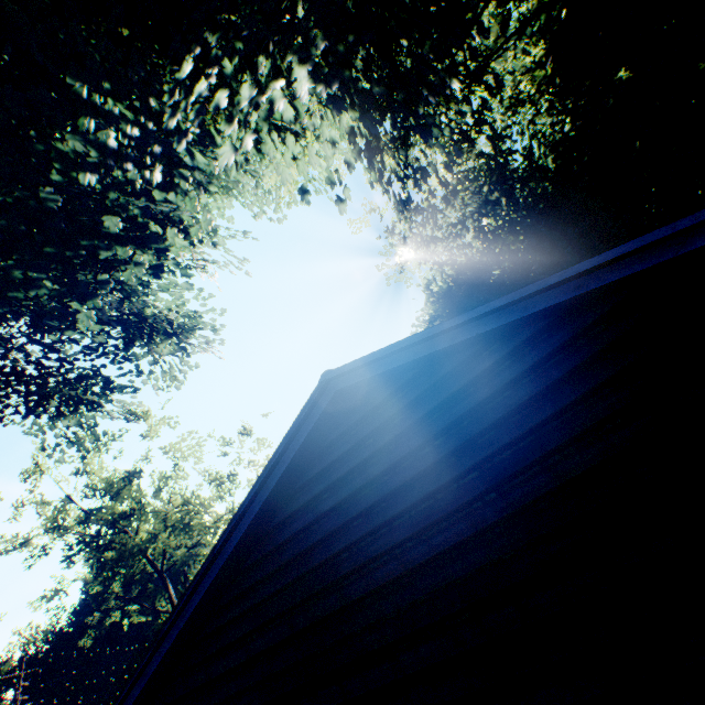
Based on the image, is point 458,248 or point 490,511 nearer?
point 490,511

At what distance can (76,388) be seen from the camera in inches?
699

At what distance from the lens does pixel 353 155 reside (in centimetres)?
809

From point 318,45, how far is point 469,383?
15.5 feet

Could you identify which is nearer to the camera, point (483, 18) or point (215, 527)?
point (483, 18)

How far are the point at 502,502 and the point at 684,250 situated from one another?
230 centimetres

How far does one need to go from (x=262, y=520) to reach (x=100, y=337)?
12.8 meters

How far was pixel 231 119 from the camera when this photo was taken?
5043 mm

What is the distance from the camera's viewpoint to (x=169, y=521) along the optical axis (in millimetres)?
19031

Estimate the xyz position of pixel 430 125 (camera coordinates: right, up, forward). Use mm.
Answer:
(1280, 3748, 5809)

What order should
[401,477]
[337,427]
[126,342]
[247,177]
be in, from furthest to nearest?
1. [126,342]
2. [247,177]
3. [337,427]
4. [401,477]

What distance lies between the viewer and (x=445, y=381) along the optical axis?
12.2 ft

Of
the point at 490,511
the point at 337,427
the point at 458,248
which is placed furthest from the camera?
the point at 458,248

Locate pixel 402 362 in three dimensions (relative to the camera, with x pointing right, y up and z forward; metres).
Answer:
(0.50, -0.10, 3.50)

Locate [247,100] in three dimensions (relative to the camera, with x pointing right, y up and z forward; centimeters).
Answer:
(-149, 356, 498)

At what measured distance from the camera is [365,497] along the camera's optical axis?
3914 mm

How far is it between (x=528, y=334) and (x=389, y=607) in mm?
2939

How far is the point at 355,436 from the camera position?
167 inches

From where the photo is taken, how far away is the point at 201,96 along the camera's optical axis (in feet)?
18.0

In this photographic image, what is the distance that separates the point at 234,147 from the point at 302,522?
16.7 ft

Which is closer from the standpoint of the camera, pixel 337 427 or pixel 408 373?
pixel 408 373

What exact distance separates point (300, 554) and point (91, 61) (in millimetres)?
9766

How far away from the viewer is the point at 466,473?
3318 millimetres
